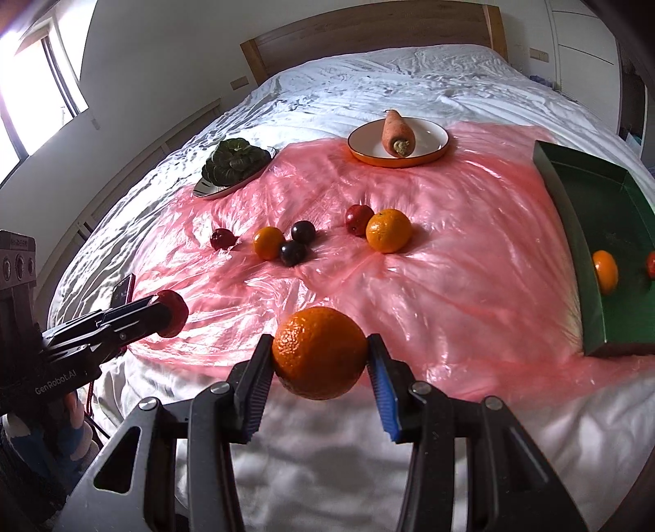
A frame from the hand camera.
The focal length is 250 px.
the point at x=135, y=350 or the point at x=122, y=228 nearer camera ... the point at x=135, y=350
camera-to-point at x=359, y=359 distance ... 106 mm
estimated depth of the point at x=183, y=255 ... 326 mm
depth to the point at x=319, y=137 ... 441 mm
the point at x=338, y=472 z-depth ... 129 mm
